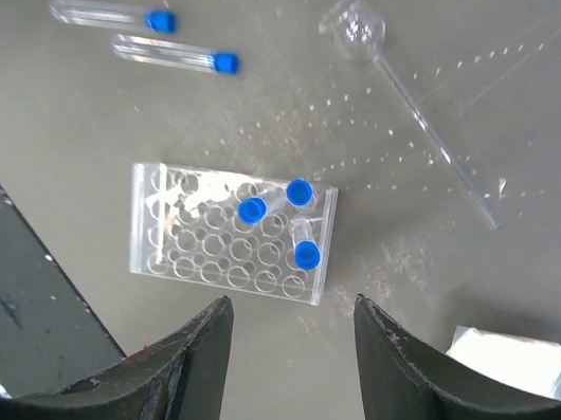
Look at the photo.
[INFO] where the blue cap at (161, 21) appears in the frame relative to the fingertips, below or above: above
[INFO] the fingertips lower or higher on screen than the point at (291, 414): higher
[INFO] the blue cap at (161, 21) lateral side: left
